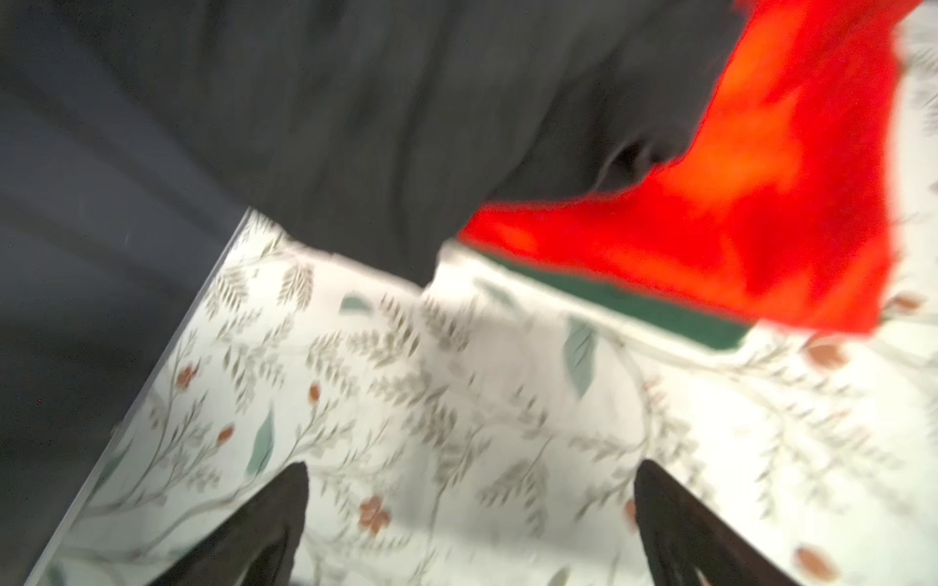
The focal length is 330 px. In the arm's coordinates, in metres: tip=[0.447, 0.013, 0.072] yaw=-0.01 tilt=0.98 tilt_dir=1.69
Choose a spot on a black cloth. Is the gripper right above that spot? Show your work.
Black cloth: pixel (369, 115)
Going straight down, the gripper lands at: (489, 485)
Error right in the picture: about -0.033 m
Error up in the picture: about 0.118 m
Picture right, in the arm's axes = (cos(yaw), sin(yaw)) = (cos(-0.01), sin(-0.01)) = (1.000, -0.010)
Picture up, in the arm's axes = (-sin(yaw), cos(yaw)) = (0.010, 1.000)
Move = error right * picture right + error up * picture up = -0.033 * (1.000, -0.010) + 0.118 * (0.010, 1.000) = (-0.032, 0.118) m
New position = tip + move = (0.447, 0.013) + (-0.032, 0.118) = (0.415, 0.131) m
Length of the move = sqrt((-0.032)^2 + 0.118^2) = 0.122 m
Lined up (within 0.02 m)? 0.122 >= 0.02, so no
